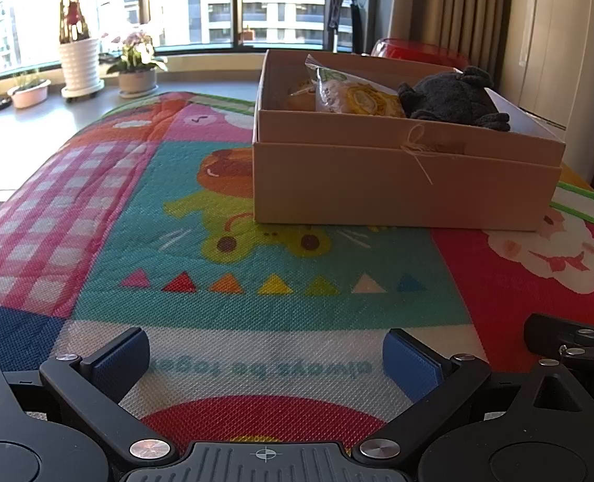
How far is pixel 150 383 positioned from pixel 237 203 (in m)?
0.135

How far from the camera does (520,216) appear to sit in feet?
0.769

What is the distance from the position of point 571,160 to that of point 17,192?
1.105 metres

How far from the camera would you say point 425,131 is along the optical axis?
19.8 centimetres

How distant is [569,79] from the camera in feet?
2.315

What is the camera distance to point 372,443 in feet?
0.211

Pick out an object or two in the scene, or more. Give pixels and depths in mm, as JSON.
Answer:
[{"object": "cardboard box", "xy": [399, 174], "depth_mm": 212}, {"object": "colourful play mat", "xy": [211, 210], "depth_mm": 237}]

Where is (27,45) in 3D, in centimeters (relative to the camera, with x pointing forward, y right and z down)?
(232.5, -214.7, -161.2)

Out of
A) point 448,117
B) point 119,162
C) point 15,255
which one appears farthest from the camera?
point 119,162

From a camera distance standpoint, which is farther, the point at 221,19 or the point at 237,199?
the point at 221,19

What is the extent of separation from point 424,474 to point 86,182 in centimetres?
28.1

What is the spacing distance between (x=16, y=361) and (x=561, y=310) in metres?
0.277

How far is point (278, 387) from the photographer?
0.473 feet

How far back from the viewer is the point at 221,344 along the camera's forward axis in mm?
159

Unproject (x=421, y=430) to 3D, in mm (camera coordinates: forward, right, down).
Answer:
(67, 25, 36)

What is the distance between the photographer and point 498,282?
0.200m

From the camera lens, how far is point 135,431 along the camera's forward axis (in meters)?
0.064

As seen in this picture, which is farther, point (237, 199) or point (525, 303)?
point (237, 199)
